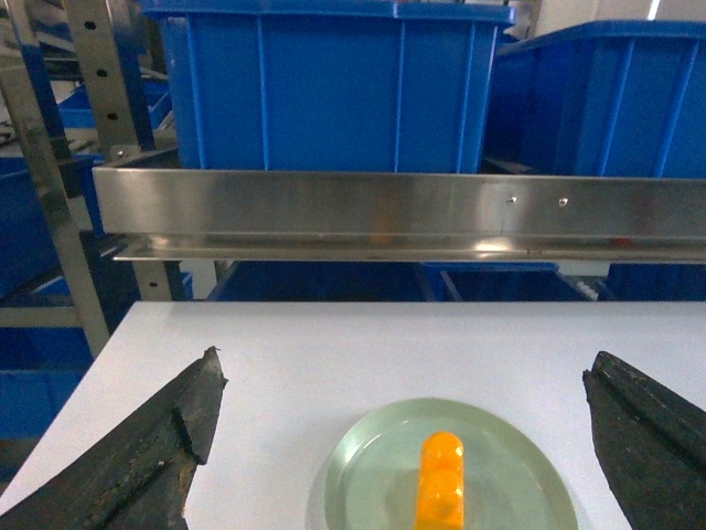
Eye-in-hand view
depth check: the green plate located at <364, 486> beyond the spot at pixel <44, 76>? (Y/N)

N

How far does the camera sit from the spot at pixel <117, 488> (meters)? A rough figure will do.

0.07 m

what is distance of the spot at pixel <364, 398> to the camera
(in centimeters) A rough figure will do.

44 cm

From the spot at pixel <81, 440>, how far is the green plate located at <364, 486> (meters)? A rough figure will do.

0.25 m

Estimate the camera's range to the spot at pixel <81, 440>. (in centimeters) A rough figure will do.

38 cm

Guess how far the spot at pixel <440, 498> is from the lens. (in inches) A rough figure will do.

11 in

